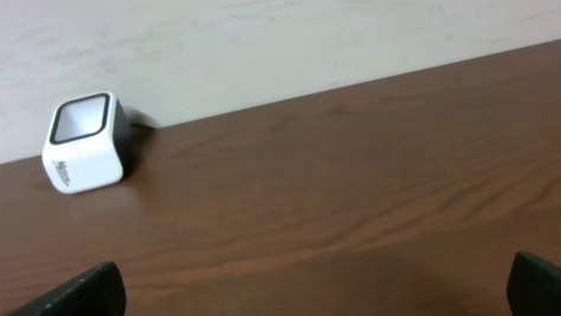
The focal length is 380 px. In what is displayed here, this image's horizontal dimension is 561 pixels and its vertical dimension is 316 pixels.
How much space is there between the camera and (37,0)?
20.82 inches

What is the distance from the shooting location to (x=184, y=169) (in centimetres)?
49.4

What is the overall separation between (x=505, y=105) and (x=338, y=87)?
24.2 centimetres

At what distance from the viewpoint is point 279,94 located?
0.602 m

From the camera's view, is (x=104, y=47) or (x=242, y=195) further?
(x=104, y=47)

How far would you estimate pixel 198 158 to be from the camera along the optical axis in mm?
506

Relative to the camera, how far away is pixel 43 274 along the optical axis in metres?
0.385

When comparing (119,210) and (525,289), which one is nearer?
(525,289)

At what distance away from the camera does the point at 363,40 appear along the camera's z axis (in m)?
0.564

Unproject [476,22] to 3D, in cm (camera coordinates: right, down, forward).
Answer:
(29.8, -20.5, 55.5)

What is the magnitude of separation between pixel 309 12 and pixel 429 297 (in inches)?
16.58

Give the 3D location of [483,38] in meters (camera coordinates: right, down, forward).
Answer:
(0.315, -0.186, 0.566)

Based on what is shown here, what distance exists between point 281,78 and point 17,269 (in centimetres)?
40.0

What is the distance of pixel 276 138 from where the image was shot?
504mm

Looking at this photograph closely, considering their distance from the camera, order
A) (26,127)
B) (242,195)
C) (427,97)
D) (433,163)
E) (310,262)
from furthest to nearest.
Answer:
(26,127), (427,97), (242,195), (433,163), (310,262)

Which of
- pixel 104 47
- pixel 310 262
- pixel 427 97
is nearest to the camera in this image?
pixel 310 262

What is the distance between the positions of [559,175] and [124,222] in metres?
0.436

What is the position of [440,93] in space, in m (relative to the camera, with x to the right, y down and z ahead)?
(0.218, -0.088, 0.505)

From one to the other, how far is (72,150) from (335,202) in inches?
12.81

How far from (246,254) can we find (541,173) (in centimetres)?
27.8

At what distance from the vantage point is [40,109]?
0.602 m

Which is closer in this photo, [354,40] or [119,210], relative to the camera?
[119,210]

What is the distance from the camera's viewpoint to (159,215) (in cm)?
42.2
